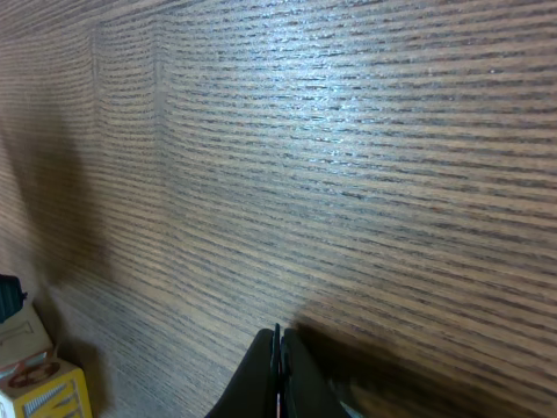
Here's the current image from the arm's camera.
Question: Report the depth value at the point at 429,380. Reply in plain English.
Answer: 3.0 inches, roughly.

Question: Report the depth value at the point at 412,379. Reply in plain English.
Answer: 3.1 inches, roughly.

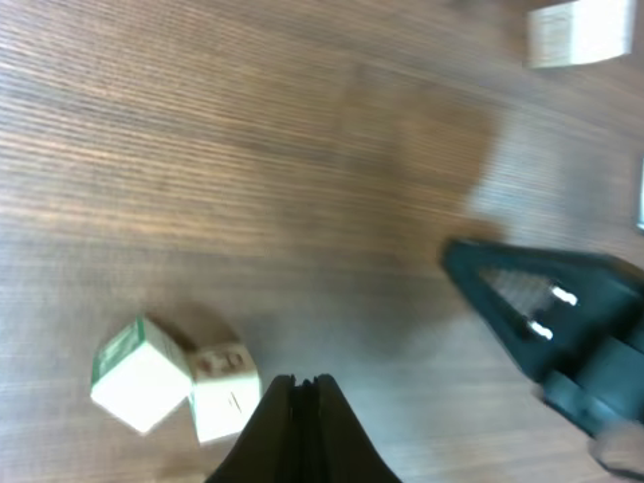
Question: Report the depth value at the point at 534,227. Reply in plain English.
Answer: 11.3 inches, roughly.

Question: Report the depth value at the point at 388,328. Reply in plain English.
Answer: 10.3 inches, roughly.

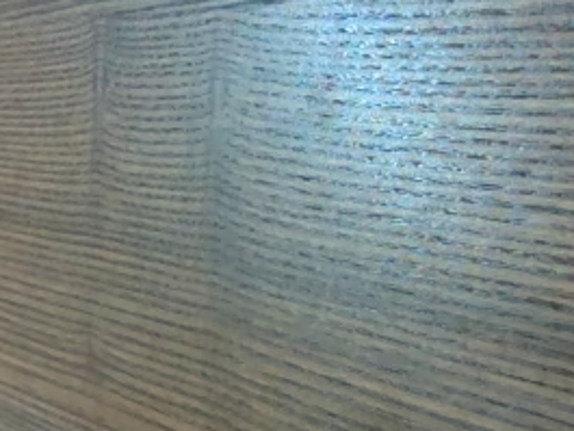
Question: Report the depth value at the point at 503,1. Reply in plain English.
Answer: 3.9 inches, roughly.

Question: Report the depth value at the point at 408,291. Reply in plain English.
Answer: 4.3 inches, roughly.

